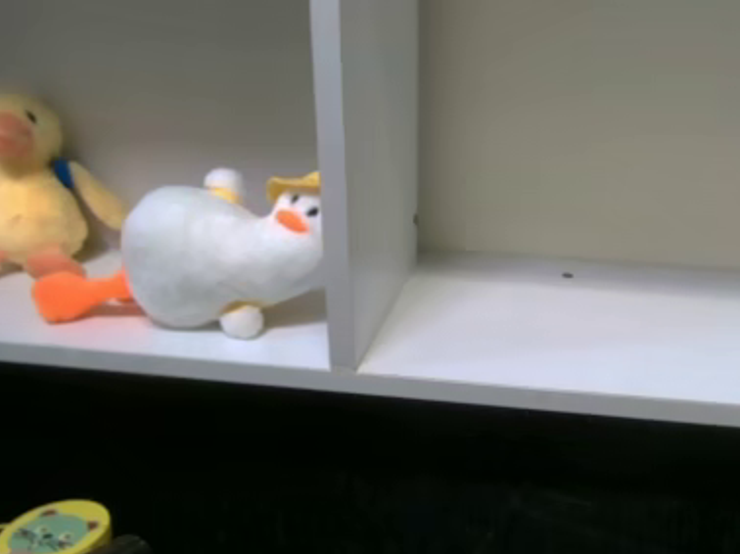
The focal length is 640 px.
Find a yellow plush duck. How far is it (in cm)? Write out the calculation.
Pixel: (28, 226)
Edges: (13, 94), (25, 266)
Apparent span = sqrt((25 - 13)^2 + (266 - 94)^2) = 172 px
Real span ≈ 10.7 cm
Depth = focal length * real span / apparent span = 640 * 10.7 / 172 = 39.8 cm
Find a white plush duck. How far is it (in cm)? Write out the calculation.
Pixel: (220, 263)
Edges: (175, 325), (181, 186)
Apparent span = sqrt((181 - 175)^2 + (325 - 186)^2) = 139 px
Real span ≈ 7.4 cm
Depth = focal length * real span / apparent span = 640 * 7.4 / 139 = 34.1 cm
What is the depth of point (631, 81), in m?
0.432
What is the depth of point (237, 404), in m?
0.452
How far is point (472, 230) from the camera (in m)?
0.489
